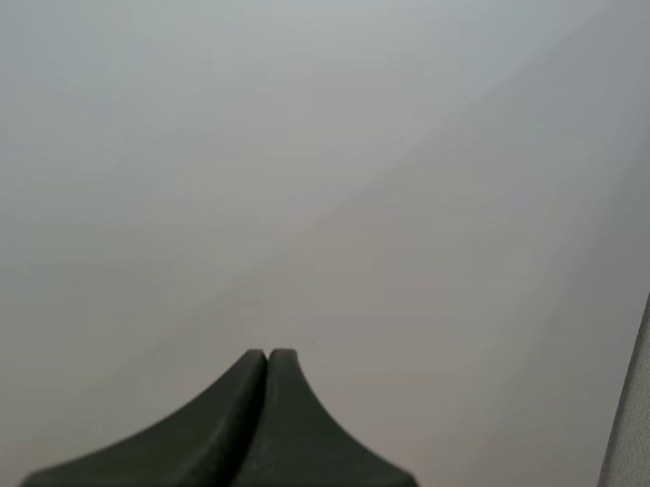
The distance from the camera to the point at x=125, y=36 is 308 millimeters.
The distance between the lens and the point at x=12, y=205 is 324 millimeters.
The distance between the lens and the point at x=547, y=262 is 403 millimeters.
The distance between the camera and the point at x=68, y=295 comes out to 349 millimeters.
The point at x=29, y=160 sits 318 millimeters from the camera.
